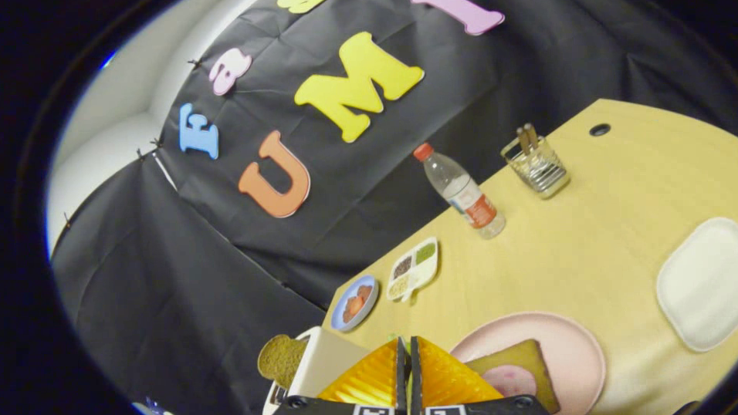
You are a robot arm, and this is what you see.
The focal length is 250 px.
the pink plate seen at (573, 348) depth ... 5.6 in
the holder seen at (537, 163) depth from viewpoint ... 14.2 in
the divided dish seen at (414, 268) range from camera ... 23.0 in
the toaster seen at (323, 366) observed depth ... 10.2 in
